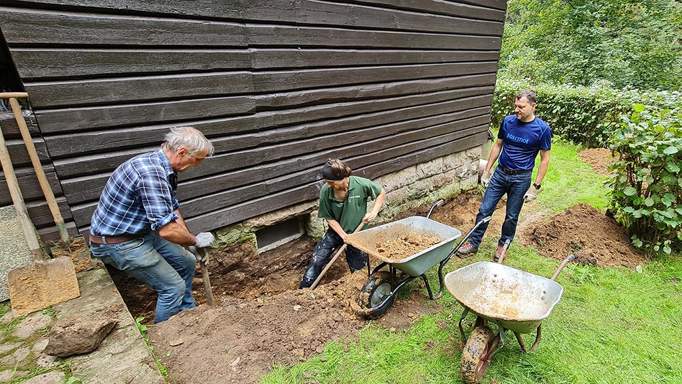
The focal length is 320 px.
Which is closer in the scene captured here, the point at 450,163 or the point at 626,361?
the point at 626,361

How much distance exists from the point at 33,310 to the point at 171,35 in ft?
7.63

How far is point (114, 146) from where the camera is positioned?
8.71 feet

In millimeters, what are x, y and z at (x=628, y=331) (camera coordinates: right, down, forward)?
(2682, 1298, 2979)

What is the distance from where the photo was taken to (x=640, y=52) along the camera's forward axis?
13195 millimetres

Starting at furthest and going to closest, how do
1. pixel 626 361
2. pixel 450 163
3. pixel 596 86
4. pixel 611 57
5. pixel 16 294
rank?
pixel 611 57, pixel 596 86, pixel 450 163, pixel 626 361, pixel 16 294

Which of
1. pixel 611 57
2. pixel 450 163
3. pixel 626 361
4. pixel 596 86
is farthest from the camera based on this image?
pixel 611 57

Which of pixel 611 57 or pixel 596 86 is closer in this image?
pixel 596 86

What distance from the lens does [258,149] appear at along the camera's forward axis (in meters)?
3.45

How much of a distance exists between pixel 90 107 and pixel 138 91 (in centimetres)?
36

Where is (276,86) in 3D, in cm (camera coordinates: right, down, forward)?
(-69, -113, 341)

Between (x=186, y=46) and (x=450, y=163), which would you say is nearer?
(x=186, y=46)

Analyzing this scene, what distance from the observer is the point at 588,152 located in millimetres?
8594

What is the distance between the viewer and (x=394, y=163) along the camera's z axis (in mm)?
4984

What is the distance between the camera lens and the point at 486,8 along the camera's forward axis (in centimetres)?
552

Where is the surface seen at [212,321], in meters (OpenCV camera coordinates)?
(-1.08, 1.09, 2.69)

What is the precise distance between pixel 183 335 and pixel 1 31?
2.51 meters

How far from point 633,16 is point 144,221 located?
19.6m

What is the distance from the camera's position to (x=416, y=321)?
9.99 ft

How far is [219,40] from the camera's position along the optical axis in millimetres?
2969

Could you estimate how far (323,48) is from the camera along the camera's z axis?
370cm

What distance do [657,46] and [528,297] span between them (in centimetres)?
1665

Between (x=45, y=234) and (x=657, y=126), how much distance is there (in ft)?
21.0
